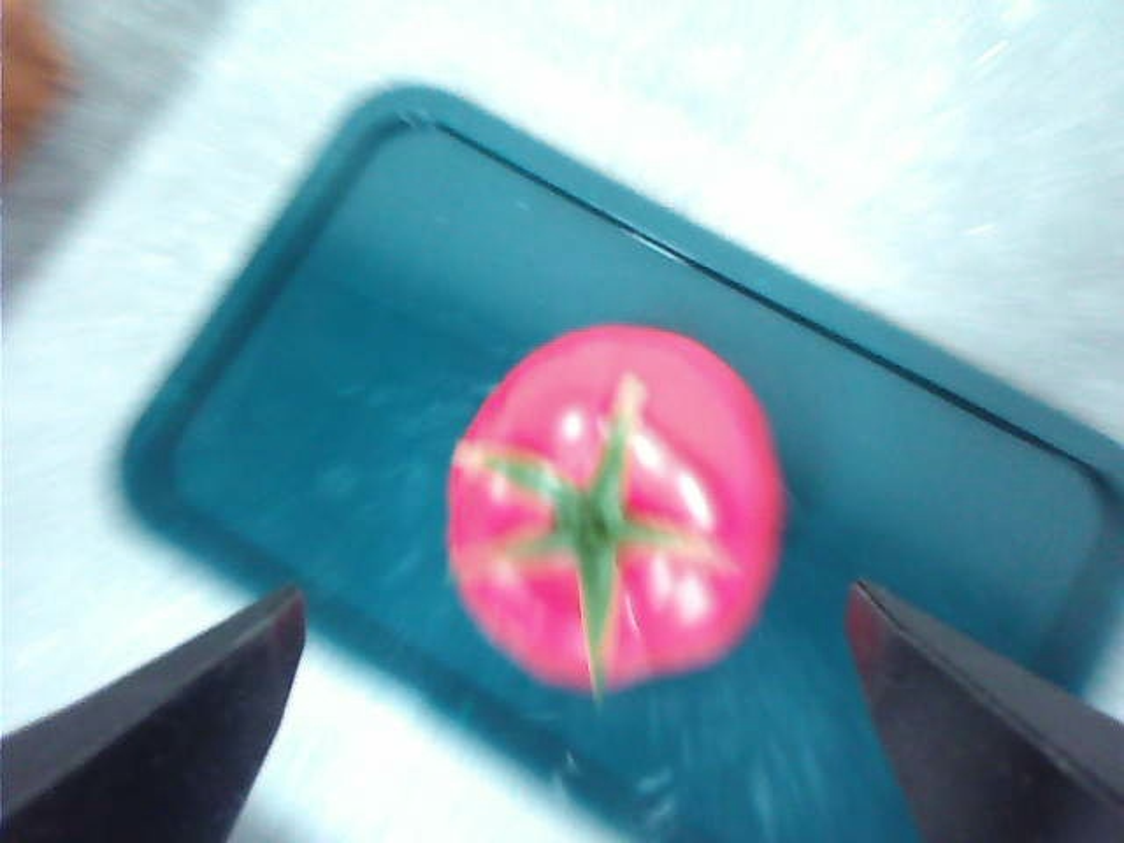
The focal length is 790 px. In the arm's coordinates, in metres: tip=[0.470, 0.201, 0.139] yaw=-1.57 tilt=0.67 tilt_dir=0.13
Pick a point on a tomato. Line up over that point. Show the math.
Tomato: pixel (610, 506)
Where the gripper would land: (595, 619)
Offset right in the picture ≈ 0.003 m
Offset up in the picture ≈ 0.021 m
Picture right, in the arm's axes = (cos(yaw), sin(yaw)) = (cos(-1.57), sin(-1.57)) = (0.001, -1.000)
Picture up, in the arm's axes = (-sin(yaw), cos(yaw)) = (1.000, 0.001)
Move = offset right × picture right + offset up × picture up = 0.003 × (0.001, -1.000) + 0.021 × (1.000, 0.001) = (0.021, -0.003) m
New position = tip + move = (0.470, 0.201) + (0.021, -0.003) = (0.491, 0.198) m
Distance to move = √(0.021² + (-0.003)²) = 0.021 m
Lined up before the move (within 0.02 m)? 0.021 ≥ 0.02, so no
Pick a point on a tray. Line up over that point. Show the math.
Tray: pixel (317, 350)
Where the gripper would land: (595, 619)
Offset right in the picture ≈ -0.087 m
Offset up in the picture ≈ 0.079 m
Picture right, in the arm's axes = (cos(yaw), sin(yaw)) = (cos(-1.57), sin(-1.57)) = (0.001, -1.000)
Picture up, in the arm's axes = (-sin(yaw), cos(yaw)) = (1.000, 0.001)
Move = offset right × picture right + offset up × picture up = -0.087 × (0.001, -1.000) + 0.079 × (1.000, 0.001) = (0.079, 0.087) m
New position = tip + move = (0.470, 0.201) + (0.079, 0.087) = (0.549, 0.288) m
Distance to move = √(0.079² + 0.087²) = 0.118 m
Lined up before the move (within 0.02 m)? 0.118 ≥ 0.02, so no
